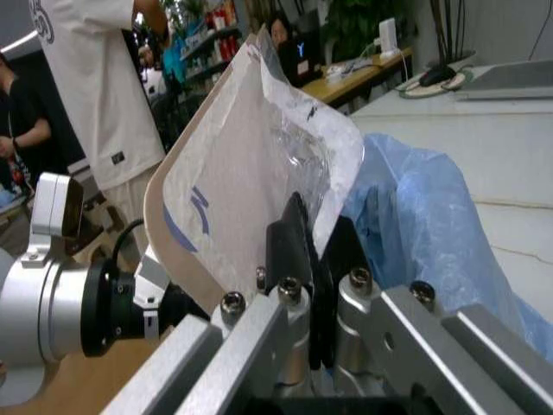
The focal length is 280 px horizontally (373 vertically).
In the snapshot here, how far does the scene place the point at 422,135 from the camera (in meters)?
0.67

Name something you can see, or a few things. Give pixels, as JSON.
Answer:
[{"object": "wrapper", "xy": [251, 174]}, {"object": "blue bag", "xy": [423, 225]}]

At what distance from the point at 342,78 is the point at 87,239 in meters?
2.02

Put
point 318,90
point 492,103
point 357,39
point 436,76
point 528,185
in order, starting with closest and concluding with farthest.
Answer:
point 528,185
point 492,103
point 436,76
point 318,90
point 357,39

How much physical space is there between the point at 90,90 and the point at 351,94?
125.6 centimetres

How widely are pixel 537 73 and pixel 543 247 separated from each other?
0.54m

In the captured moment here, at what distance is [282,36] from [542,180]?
2161 mm

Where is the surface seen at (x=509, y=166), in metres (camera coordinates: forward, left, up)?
(0.464, -0.398, 0.049)

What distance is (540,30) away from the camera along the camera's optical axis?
1.96 meters

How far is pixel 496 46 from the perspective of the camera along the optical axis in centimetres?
220.3

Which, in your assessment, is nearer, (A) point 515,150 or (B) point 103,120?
(A) point 515,150

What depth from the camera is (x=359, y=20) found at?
2.58 m

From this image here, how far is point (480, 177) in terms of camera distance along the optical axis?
46.9 centimetres

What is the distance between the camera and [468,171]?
1.615 feet

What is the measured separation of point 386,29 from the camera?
5.687ft

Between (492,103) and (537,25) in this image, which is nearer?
(492,103)

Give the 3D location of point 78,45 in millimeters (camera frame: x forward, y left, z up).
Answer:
(1033, 717, 445)

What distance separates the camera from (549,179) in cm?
40.8
